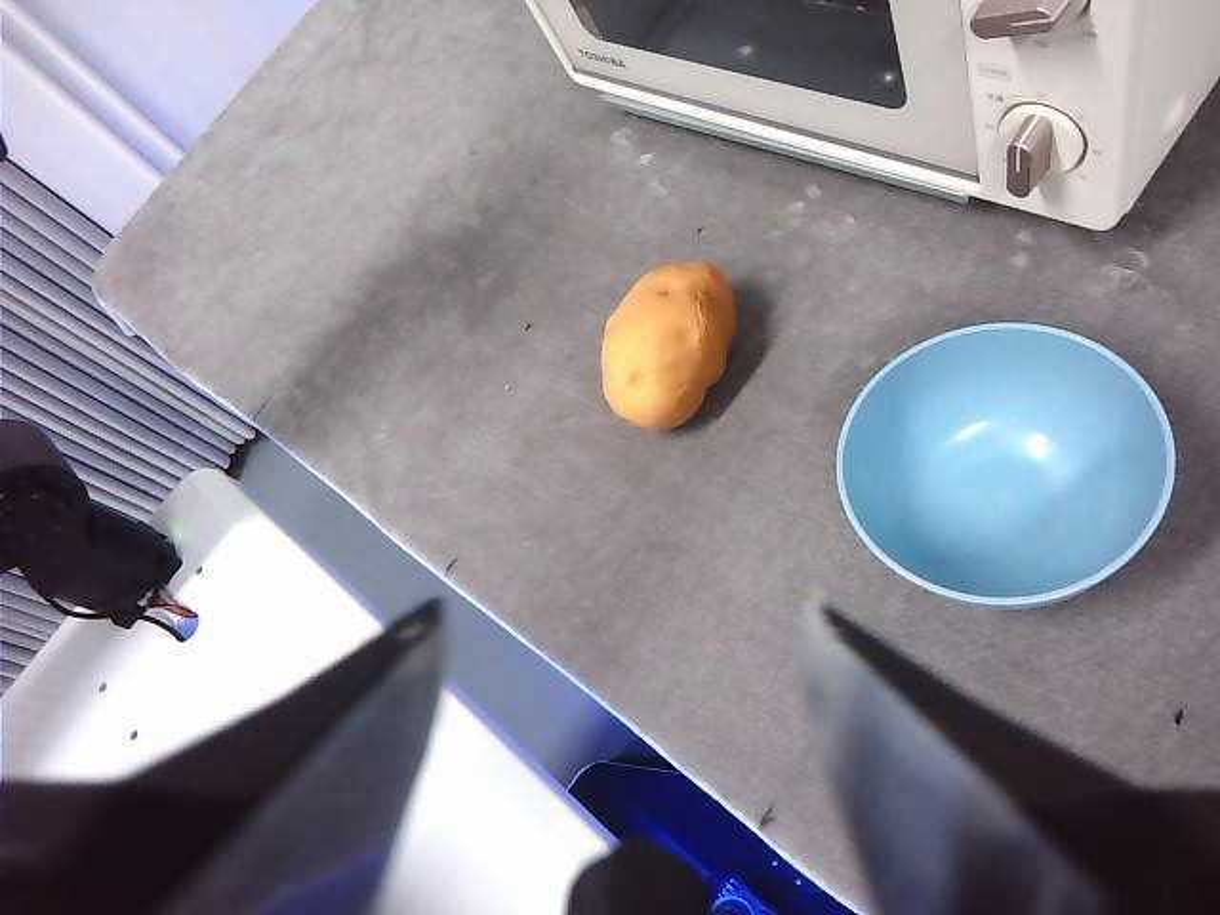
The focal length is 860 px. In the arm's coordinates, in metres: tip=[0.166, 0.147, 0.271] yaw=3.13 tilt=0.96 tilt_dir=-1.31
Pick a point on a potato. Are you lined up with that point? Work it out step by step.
Potato: pixel (668, 345)
Where the gripper would land, going straight down: (850, 836)
Error right in the picture: about -0.055 m
Error up in the picture: about 0.219 m
Picture right, in the arm's axes = (cos(yaw), sin(yaw)) = (cos(3.13), sin(3.13)) = (-1.000, 0.012)
Picture up, in the arm's axes = (-sin(yaw), cos(yaw)) = (-0.012, -1.000)
Move = error right * picture right + error up * picture up = -0.055 * (-1.000, 0.012) + 0.219 * (-0.012, -1.000) = (0.052, -0.220) m
Goal = tip + move = (0.166, 0.147) + (0.052, -0.220) = (0.218, -0.073) m
Length of the move = sqrt(0.052^2 + (-0.220)^2) = 0.226 m
Lined up (within 0.02 m)? 0.226 >= 0.02, so no
